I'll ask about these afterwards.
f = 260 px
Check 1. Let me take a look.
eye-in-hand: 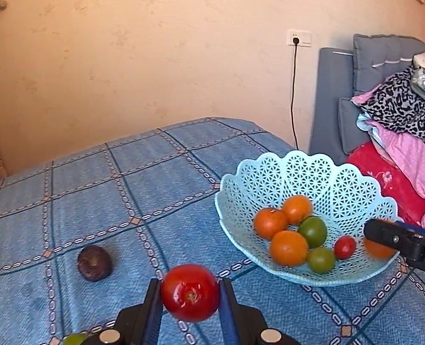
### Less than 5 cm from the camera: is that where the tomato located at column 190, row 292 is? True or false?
False

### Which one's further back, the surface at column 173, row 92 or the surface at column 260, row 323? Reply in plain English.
Between the surface at column 173, row 92 and the surface at column 260, row 323, the greater distance from the camera belongs to the surface at column 173, row 92.

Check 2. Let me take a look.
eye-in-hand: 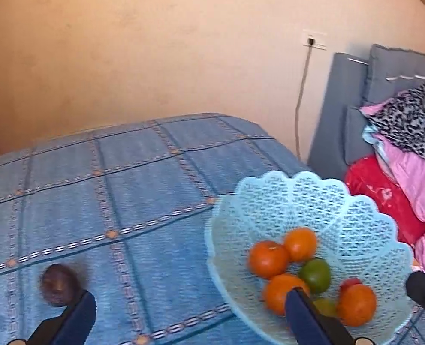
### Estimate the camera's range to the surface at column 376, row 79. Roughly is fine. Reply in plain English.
Along the camera's viewing axis, the surface at column 376, row 79 is 123 cm out.

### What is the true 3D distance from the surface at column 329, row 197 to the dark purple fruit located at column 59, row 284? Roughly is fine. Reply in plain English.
Going straight from the surface at column 329, row 197 to the dark purple fruit located at column 59, row 284 covers 31 cm.

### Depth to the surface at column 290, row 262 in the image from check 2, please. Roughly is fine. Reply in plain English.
The image puts the surface at column 290, row 262 in the image from check 2 at a depth of 25 cm.

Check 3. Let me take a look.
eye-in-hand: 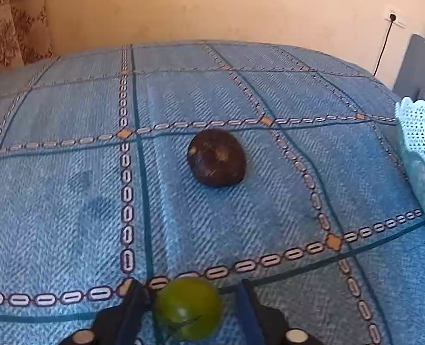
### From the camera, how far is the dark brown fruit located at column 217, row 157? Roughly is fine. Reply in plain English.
From the lens, the dark brown fruit located at column 217, row 157 is about 17 cm away.

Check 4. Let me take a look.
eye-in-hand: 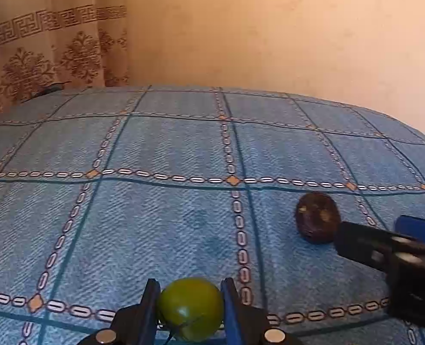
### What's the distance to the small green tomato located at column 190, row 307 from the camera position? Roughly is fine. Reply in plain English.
In camera coordinates, the small green tomato located at column 190, row 307 has a depth of 9 cm.

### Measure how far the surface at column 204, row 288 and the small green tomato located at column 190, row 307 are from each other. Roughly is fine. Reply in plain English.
The estimated distance from the small green tomato located at column 190, row 307 to the surface at column 204, row 288 is 1 cm.

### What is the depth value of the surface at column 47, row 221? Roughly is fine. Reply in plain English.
The image puts the surface at column 47, row 221 at a depth of 17 cm.

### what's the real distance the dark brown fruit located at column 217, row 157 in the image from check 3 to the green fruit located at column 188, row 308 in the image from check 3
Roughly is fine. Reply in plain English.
The distance from the dark brown fruit located at column 217, row 157 in the image from check 3 to the green fruit located at column 188, row 308 in the image from check 3 is 10 cm.

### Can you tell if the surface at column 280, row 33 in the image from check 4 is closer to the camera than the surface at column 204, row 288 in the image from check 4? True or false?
False

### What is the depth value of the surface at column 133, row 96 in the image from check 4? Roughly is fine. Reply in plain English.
The surface at column 133, row 96 in the image from check 4 is at a depth of 39 cm.

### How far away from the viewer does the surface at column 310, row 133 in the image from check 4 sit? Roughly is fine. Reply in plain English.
The surface at column 310, row 133 in the image from check 4 sits 34 cm from the camera.

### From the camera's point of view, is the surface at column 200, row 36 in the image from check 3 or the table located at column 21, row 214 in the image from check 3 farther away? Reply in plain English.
Looking at the table located at column 21, row 214 in the image from check 3 and the surface at column 200, row 36 in the image from check 3, the one further back is the surface at column 200, row 36 in the image from check 3.

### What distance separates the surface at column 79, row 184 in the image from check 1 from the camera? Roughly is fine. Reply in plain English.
The z-distance from the camera to the surface at column 79, row 184 in the image from check 1 is 41 cm.

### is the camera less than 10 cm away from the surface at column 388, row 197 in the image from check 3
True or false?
False

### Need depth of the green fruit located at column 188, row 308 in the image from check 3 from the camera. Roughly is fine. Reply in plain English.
The depth of the green fruit located at column 188, row 308 in the image from check 3 is 9 cm.

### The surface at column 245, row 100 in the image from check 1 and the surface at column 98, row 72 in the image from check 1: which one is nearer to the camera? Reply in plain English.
Between the surface at column 245, row 100 in the image from check 1 and the surface at column 98, row 72 in the image from check 1, the one more in the foreground is the surface at column 98, row 72 in the image from check 1.

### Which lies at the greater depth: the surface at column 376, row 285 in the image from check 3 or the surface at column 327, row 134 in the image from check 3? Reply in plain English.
Of the surface at column 376, row 285 in the image from check 3 and the surface at column 327, row 134 in the image from check 3, the more distant from the viewpoint is the surface at column 327, row 134 in the image from check 3.

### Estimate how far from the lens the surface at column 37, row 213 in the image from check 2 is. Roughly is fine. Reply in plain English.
Seen from the camera, the surface at column 37, row 213 in the image from check 2 lies at a depth of 28 cm.

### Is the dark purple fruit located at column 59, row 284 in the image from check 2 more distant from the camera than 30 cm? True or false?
False

